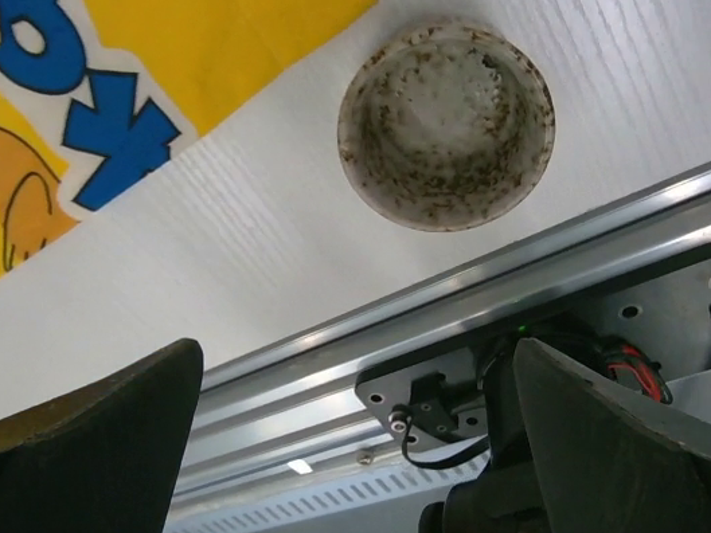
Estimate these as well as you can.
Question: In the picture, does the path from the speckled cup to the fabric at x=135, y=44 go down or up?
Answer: up

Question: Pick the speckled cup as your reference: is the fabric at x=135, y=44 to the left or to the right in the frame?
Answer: left

